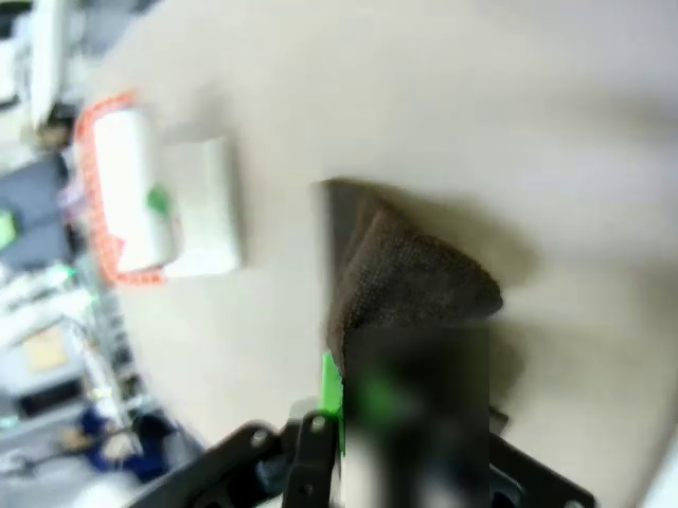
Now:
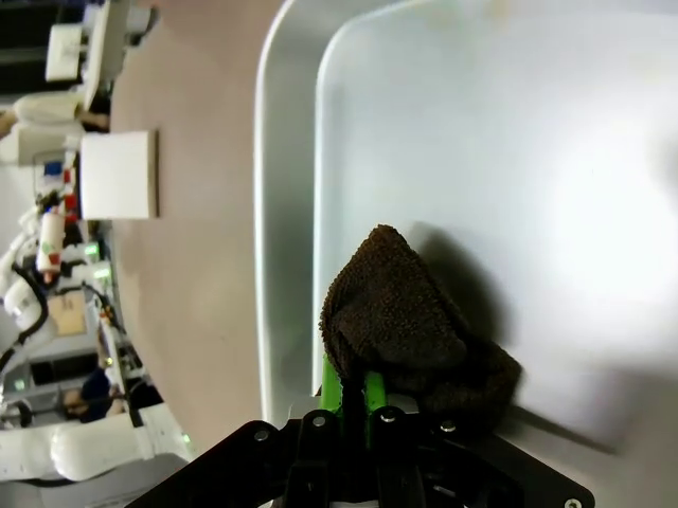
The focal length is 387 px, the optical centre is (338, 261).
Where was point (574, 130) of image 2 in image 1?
out of view
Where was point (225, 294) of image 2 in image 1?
hidden
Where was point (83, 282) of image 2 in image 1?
[61, 314]
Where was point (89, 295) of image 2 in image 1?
[66, 326]
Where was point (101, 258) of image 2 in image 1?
[75, 284]
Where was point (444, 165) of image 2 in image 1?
out of view
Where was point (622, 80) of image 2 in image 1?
out of view
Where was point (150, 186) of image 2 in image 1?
[233, 227]
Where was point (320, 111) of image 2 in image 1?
out of view
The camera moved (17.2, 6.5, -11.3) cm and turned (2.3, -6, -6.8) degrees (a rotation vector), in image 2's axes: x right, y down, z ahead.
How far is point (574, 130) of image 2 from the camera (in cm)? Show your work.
In image 1: out of view, so can't triangulate
Depth ≈ 9.2 cm
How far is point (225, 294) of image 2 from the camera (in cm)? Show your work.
In image 1: hidden, so can't triangulate
Depth ≈ 28.9 cm
